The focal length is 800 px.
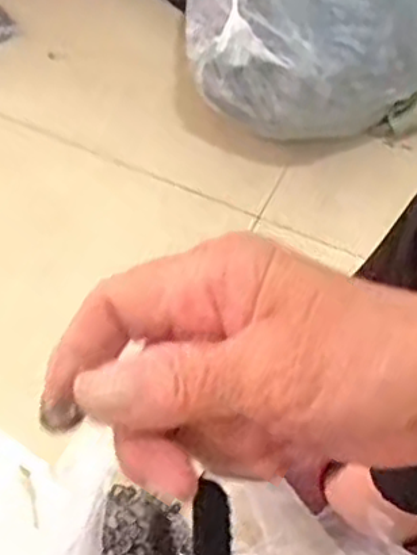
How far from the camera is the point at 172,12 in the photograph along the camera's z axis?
44.83 inches

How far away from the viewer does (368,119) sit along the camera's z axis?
0.968 metres

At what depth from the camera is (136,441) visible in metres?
0.231

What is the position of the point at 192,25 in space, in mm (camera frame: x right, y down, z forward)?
(-14, -276, 947)

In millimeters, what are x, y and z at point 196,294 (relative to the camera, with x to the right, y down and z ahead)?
(-3, 5, 236)

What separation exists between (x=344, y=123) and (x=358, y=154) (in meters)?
0.050

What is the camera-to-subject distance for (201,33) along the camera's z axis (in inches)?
36.64

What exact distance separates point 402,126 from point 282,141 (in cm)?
15.4

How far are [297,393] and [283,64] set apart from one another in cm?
69.8

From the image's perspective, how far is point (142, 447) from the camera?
0.231 meters

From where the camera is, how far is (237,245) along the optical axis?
23.7cm

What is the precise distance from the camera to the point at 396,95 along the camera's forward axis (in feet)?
3.128

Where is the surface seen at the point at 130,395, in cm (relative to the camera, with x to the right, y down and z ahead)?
(-2.1, 3.3, 22.3)

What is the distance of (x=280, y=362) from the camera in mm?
213

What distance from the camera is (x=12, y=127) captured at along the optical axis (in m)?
1.088

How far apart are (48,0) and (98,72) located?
115mm

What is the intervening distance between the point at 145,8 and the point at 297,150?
0.325 m

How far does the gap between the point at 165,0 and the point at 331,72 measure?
13.23 inches
